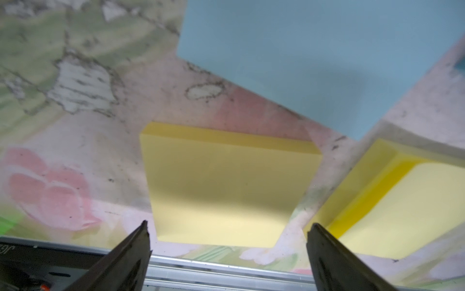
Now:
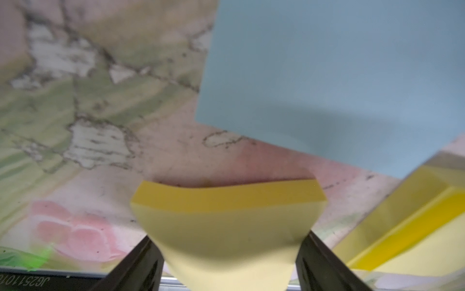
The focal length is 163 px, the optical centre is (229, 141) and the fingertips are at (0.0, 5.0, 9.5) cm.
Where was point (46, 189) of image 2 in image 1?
[24, 133]
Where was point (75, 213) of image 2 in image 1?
[52, 166]
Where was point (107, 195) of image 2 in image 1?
[87, 146]
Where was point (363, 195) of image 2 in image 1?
[330, 167]
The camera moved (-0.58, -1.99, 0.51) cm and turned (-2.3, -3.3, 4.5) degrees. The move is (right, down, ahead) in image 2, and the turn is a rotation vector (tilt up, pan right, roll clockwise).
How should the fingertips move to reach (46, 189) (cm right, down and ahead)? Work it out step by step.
Match in image 1: (24, 133)
Lens distortion: small, but non-square pixels can throw off triangulation
Depth ≈ 7.6 cm
Right of the camera = (x − centre x) × depth / focal length = (46 − 229) × 7.6 / 163 = -8.5 cm
Down from the camera = (y − centre y) × depth / focal length = (189 − 141) × 7.6 / 163 = 2.2 cm
From the fingertips = (right, down, depth) − fingertips = (-8.5, 2.2, 7.6) − (0.0, 5.0, 9.5) = (-8.5, -2.8, -1.9) cm
Is that point where the fingertips would close? no
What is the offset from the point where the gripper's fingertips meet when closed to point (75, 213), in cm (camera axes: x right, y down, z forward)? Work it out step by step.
Match in image 1: (52, 166)
Lens distortion: small
With the camera's turn undone = (52, 166) rotated by (2.3, 3.3, -4.5) degrees = (74, 171)
Parallax in y = 171 − 213 = -42 px
Pixels from centre = 171 − 141 = 30 px
Depth = (focal length × move down − pixels from centre × move ahead) / parallax = (163 × (-1.99) − 30 × 0.51) / (-42) = (-324.37 − 15.3) / (-42) = -339.67 / (-42) = 8.1 cm
Right of the camera ≈ -7.6 cm
Down from the camera ≈ 3.3 cm
From the fingertips = (right, down, depth) − fingertips = (-7.6, 3.3, 8.1) − (0.0, 5.0, 9.5) = (-7.6, -1.7, -1.4) cm
Is that point where the fingertips would close? no
